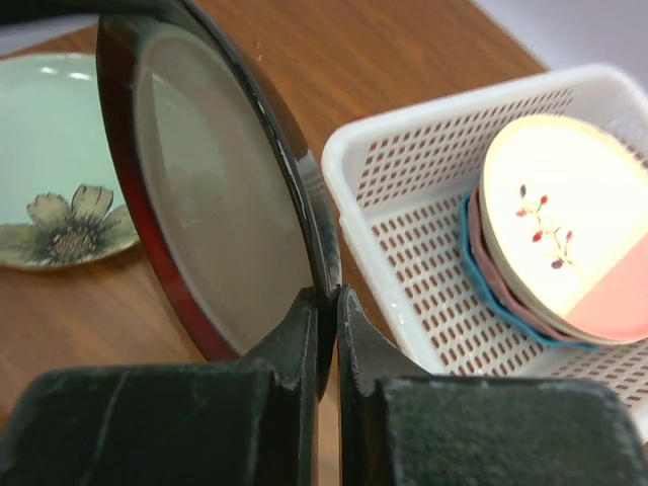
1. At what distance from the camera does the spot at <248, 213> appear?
Somewhere near 18.1 centimetres.
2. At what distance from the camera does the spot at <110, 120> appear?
Somewhere near 21.8 centimetres.
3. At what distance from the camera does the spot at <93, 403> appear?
Somewhere near 3.2 centimetres.
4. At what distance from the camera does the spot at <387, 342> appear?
Somewhere near 9.3 centimetres.
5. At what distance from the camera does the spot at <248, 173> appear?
Somewhere near 17.1 centimetres.
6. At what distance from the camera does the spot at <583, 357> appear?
Somewhere near 34.1 centimetres.
